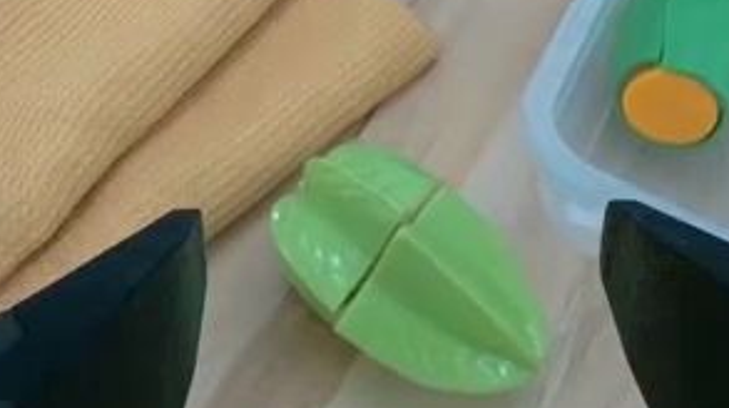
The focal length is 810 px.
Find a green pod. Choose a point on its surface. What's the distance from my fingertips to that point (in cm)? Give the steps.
Where the fingertips would meet: at (401, 241), depth: about 11.0 cm
Green pod: at (404, 269), depth: about 20.1 cm
Ahead = object depth - fingertip depth = 20.1 - 11.0 = 9.1 cm
Right of the fingertips: about 0.9 cm
Down from the fingertips: about 2.3 cm
Distance = sqrt(ahead^2 + right^2 + down^2) = sqrt(9.1^2 + 0.9^2 + 2.3^2) = 9.4 cm
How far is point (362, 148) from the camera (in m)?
0.23
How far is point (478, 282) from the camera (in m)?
0.20
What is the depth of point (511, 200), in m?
0.26
